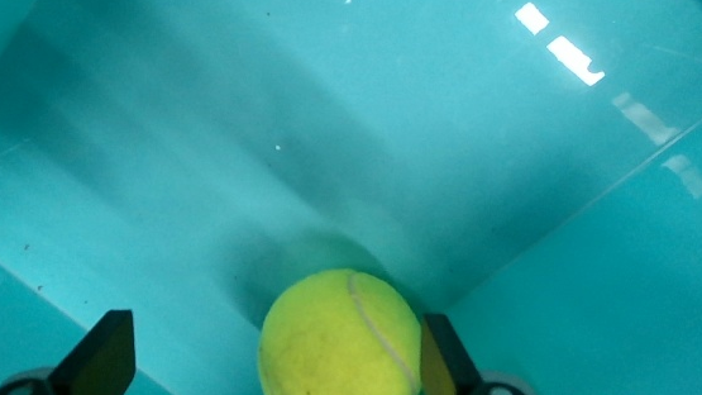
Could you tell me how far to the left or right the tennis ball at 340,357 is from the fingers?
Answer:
20 mm to the right
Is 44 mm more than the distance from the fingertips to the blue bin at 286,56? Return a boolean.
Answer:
False
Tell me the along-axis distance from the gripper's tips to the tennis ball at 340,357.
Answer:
9 mm
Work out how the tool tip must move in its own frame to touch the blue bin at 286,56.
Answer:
1 mm to the right; 90 mm up; 29 mm forward
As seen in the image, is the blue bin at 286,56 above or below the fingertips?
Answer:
Above
